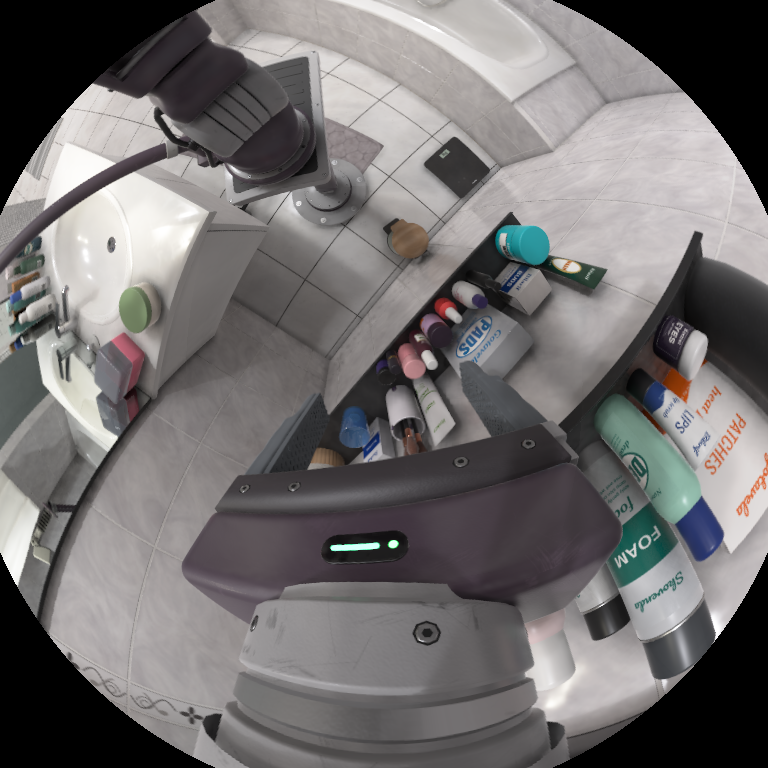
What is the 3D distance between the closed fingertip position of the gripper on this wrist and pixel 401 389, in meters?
0.317

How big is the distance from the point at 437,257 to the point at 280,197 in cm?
84.5

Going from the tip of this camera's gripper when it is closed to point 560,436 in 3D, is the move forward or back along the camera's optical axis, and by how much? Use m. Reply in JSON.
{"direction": "back", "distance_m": 0.112}

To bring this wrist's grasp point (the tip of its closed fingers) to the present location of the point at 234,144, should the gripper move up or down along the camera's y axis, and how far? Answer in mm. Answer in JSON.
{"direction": "up", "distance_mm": 217}

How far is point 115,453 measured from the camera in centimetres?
33.7

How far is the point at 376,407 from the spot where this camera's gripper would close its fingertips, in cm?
35.6

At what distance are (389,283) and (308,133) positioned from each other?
1105mm

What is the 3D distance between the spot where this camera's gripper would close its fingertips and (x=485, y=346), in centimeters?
22.8

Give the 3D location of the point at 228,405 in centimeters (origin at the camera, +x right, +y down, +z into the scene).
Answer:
(-51.7, 7.1, 72.9)

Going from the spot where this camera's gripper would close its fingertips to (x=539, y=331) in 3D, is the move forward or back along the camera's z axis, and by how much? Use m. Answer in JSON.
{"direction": "forward", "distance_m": 0.159}

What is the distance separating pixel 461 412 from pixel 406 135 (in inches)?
53.49

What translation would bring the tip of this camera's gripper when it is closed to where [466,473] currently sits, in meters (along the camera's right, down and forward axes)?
(0.016, 0.017, -0.125)

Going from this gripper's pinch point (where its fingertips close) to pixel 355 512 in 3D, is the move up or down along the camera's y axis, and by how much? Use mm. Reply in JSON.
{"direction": "down", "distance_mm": 25}

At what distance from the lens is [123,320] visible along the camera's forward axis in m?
0.329

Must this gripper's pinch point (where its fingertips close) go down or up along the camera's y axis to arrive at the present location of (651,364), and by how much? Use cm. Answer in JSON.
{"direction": "up", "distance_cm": 2.2}

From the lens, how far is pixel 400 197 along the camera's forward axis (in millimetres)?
1022

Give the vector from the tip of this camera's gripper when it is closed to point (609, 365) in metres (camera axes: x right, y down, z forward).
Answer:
(0.269, -0.029, 0.036)

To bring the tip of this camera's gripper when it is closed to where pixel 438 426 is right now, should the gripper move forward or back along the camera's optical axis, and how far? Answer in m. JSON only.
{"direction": "forward", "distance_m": 0.198}

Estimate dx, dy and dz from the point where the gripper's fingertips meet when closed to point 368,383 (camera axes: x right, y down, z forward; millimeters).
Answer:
(-37, -7, 318)

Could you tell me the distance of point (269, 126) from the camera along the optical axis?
0.143 m
